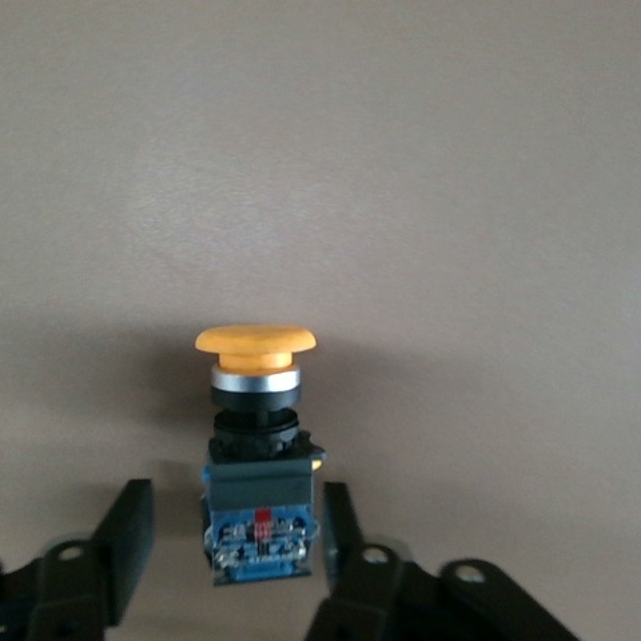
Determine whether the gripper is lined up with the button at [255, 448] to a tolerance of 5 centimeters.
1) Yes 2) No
1) Yes
